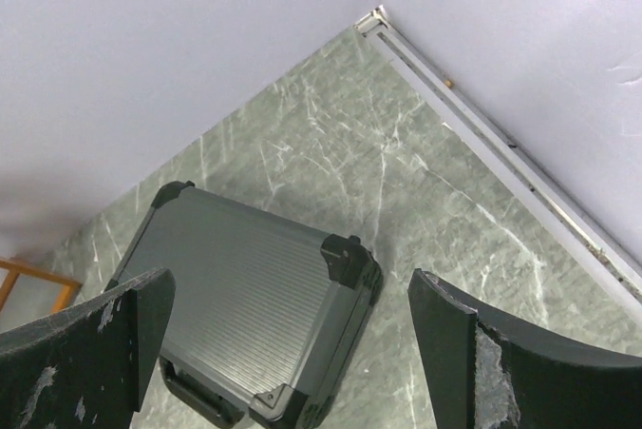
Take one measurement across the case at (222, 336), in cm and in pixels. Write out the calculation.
True size ≈ 27.4 cm
Opposite edges: (192, 408), (275, 215)
Size in the image = √((275 - 192)² + (408 - 215)²) = 210 px
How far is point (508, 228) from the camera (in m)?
0.476
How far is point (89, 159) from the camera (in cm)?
69.2
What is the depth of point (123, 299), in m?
0.114
